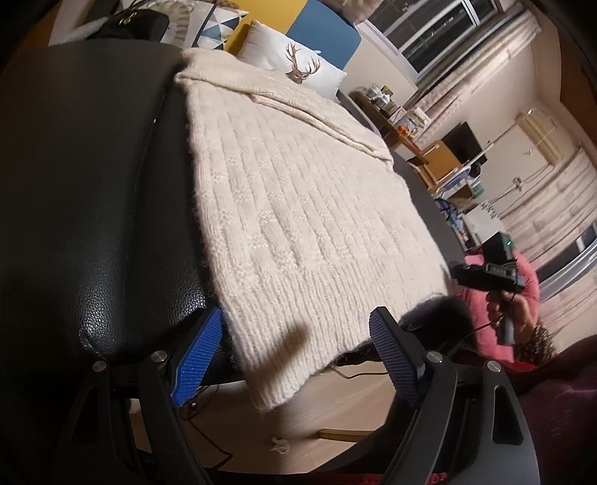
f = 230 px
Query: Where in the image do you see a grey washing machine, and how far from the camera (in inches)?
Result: no grey washing machine in this image
